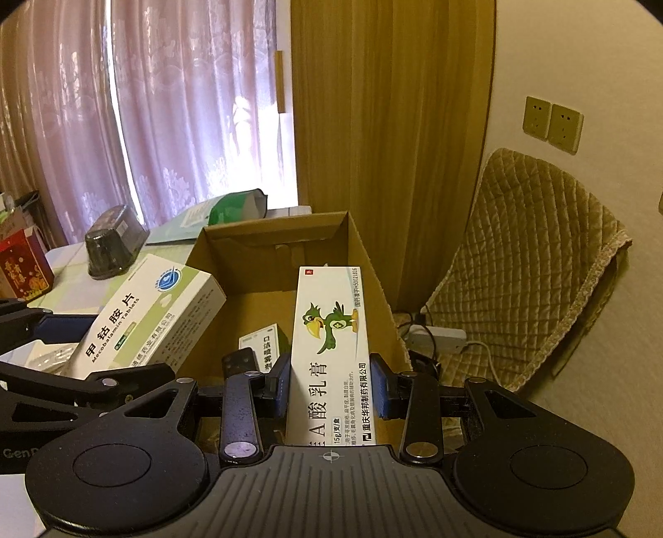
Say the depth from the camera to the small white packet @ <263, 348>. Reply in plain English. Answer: Its depth is about 34.8 cm.
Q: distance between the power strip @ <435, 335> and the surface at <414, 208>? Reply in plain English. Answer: It comes to 33.9 cm.
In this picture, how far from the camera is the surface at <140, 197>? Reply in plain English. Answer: 134.4 cm from the camera.
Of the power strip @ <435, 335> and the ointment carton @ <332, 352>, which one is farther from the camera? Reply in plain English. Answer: The power strip is further.
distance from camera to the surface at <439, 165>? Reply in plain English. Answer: Estimated at 72.2 cm.
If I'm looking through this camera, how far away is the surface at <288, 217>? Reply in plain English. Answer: Depth: 40.8 cm.
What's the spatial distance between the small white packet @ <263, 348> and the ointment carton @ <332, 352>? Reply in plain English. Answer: Close to 22.9 cm.
